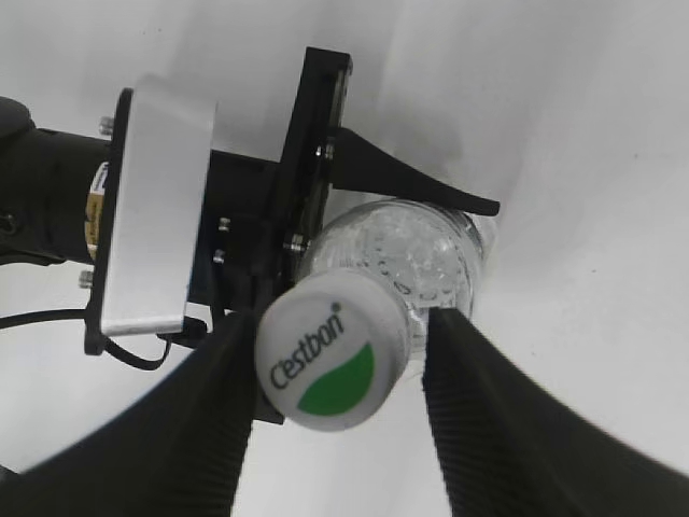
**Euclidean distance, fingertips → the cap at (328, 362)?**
approx. 0.6 in

